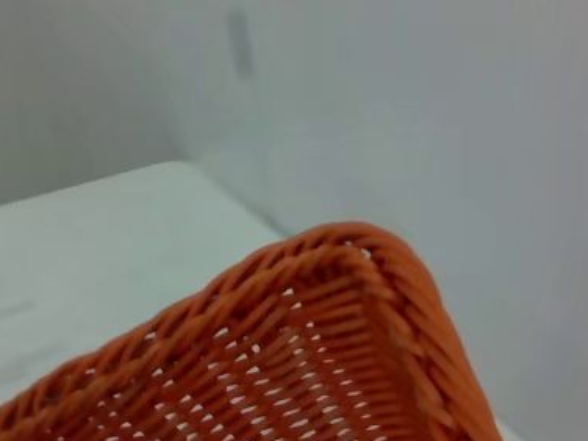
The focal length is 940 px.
**Question:** Depth of point (385, 2) from the viewer in cm? Just the number.
**Answer:** 46.1

**Question:** How far is point (385, 2) located from point (585, 127) in cm? Just the number.
**Answer:** 14.1

**Question:** What is the depth value of point (585, 127) in cm? Just the number.
**Answer:** 35.7

**Question:** Of point (272, 100) and point (338, 57), is the latter farther from the camera? True or false?
**Answer:** false

**Question:** Find the depth of point (276, 52). In cm, please. Just the number.
**Answer:** 59.9

